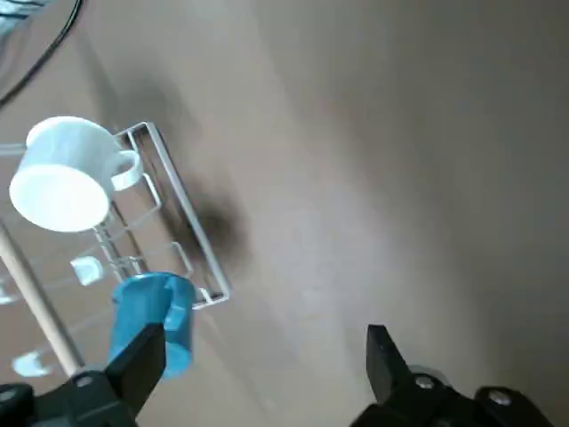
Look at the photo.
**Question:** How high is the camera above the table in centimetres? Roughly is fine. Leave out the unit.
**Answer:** 38

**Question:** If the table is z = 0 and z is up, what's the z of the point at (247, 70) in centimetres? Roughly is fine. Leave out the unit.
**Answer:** 0

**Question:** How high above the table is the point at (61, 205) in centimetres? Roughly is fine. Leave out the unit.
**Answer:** 16

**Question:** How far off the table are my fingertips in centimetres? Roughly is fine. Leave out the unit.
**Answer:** 24

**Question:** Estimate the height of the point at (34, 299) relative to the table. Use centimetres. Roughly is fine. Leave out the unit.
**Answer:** 19

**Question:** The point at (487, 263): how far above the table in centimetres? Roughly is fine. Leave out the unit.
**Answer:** 0

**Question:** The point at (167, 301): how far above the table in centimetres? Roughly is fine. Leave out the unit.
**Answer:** 14

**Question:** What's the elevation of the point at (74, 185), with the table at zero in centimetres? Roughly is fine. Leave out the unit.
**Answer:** 16

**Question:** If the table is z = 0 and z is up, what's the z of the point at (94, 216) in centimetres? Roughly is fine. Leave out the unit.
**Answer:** 14

